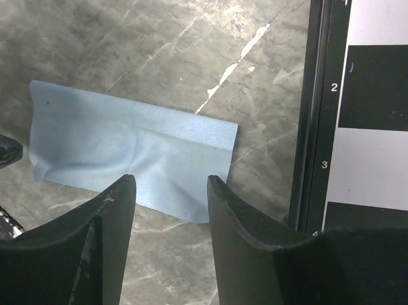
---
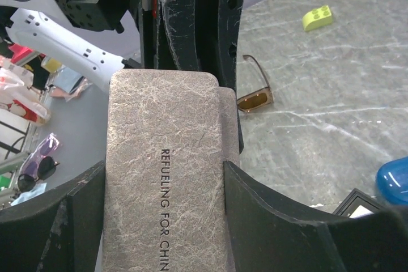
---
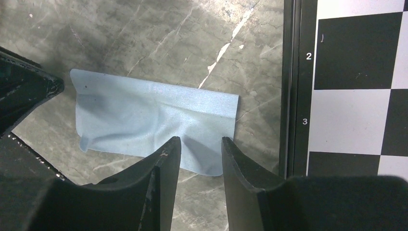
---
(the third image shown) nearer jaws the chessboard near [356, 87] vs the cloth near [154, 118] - the cloth
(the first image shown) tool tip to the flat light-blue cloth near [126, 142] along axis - 0.04 m
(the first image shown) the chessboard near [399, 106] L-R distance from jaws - 0.10 m right
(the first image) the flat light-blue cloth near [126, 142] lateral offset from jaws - 0.03 m left
